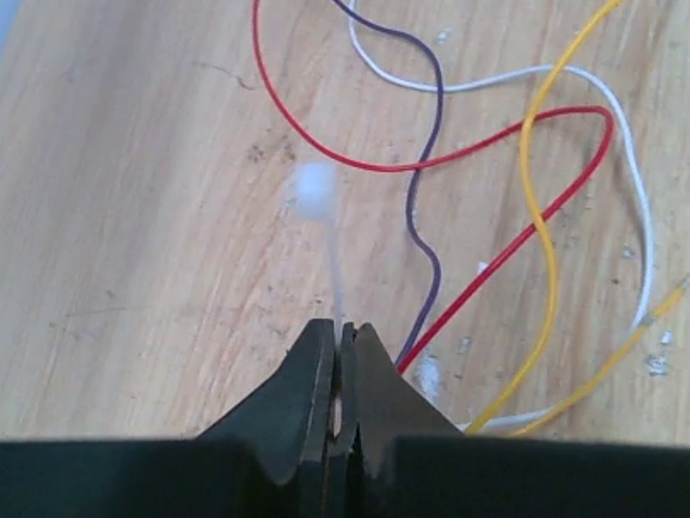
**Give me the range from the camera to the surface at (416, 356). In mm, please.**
202 millimeters

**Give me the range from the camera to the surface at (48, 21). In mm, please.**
484 millimeters

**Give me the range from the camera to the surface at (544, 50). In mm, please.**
209 millimeters

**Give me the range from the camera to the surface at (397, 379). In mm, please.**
106 millimeters

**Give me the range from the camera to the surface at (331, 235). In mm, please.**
239 millimeters

